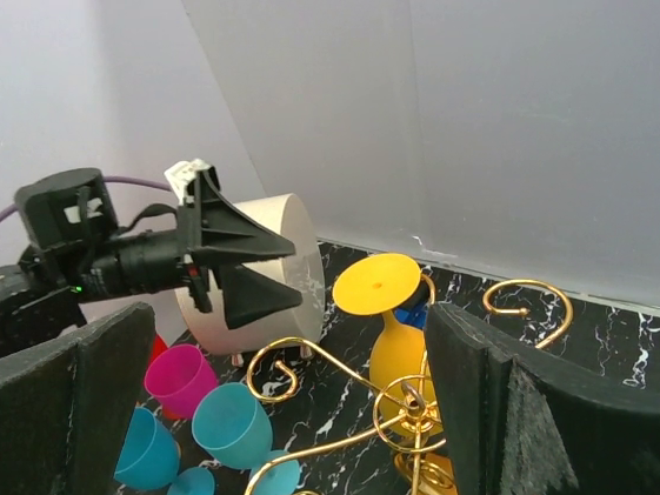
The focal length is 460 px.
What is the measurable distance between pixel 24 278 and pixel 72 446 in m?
0.330

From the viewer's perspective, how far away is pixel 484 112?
25.65 inches

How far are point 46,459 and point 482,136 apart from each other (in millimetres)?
682

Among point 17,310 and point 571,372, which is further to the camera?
point 17,310

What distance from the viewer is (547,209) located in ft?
2.262

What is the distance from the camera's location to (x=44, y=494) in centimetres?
8.3

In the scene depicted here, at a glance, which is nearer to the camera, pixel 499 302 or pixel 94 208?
pixel 94 208

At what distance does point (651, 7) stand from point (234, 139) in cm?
70.7

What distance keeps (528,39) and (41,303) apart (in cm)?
58.6

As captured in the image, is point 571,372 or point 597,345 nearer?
point 571,372

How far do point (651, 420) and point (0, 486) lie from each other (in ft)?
0.307

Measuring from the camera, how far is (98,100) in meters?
0.724

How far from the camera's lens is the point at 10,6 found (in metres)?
0.608

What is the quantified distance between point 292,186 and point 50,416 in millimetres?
922

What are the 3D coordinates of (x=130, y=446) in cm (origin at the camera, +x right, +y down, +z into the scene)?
(-25.3, 25.1, 56.6)

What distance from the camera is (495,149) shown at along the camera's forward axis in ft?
2.221

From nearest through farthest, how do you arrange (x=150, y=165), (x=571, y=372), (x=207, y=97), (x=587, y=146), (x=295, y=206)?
(x=571, y=372)
(x=587, y=146)
(x=295, y=206)
(x=150, y=165)
(x=207, y=97)

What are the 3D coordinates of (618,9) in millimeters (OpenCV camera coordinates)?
(301, -249, 496)

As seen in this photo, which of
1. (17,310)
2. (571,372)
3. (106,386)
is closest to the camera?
(571,372)

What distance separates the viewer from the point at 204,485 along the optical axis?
63.7 centimetres

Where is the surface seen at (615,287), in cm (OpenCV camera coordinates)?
(42.6, 6.0, 69.8)

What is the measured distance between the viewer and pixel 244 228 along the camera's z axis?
39.6cm

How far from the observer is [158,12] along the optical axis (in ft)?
2.544
